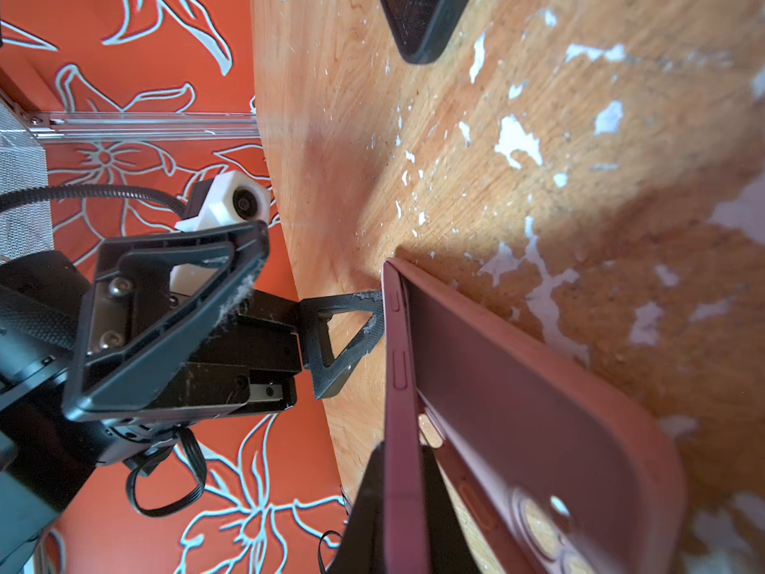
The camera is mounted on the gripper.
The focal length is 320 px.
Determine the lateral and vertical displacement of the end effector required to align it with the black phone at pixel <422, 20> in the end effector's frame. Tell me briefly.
Go 0.8 centimeters to the right and 11.1 centimeters up.
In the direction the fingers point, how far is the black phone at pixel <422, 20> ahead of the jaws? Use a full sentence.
Along where the gripper points, the separation between its tips and the black phone at pixel <422, 20> is 7.2 centimeters.
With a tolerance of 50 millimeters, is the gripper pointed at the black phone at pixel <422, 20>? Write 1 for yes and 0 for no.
0
